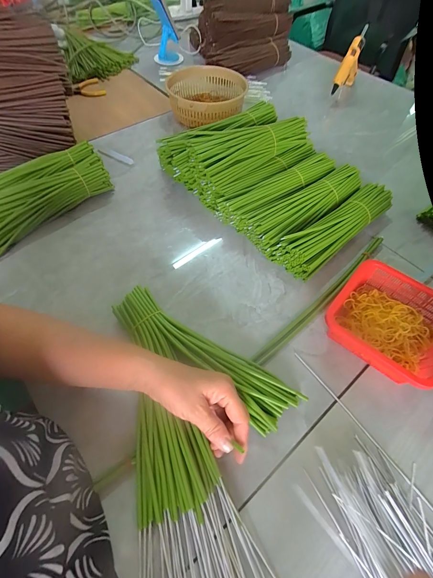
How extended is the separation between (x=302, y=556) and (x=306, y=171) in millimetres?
599

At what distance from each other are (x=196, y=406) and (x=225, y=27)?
3.878ft

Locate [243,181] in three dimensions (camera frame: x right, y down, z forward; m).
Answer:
(0.051, -0.205, 0.531)

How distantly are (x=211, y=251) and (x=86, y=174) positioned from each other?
0.29 meters

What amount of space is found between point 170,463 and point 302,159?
0.60 metres

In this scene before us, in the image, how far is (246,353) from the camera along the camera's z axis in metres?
0.40

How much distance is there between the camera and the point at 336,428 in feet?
1.15

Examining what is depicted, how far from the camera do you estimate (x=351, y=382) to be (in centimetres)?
38.6

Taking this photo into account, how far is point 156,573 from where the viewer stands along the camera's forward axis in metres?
0.28

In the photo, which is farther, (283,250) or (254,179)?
(254,179)

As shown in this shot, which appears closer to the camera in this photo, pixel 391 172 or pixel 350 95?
pixel 391 172

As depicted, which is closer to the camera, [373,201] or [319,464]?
[319,464]

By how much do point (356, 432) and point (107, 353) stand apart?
317 millimetres

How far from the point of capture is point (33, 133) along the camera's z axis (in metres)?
0.56

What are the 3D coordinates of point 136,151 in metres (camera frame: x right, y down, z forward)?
(-0.195, -0.335, 0.679)

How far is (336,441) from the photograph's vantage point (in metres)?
0.34

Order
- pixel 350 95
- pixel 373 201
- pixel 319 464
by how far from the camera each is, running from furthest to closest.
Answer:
pixel 350 95 > pixel 373 201 > pixel 319 464

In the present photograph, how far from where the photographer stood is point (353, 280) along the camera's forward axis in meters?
0.42

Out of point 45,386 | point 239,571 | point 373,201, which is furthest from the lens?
point 373,201

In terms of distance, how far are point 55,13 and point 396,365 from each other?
1.85m

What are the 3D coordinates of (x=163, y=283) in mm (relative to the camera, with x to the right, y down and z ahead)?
(-91, -9, 474)

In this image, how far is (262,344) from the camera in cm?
41.0

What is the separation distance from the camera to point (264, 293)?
18.18 inches
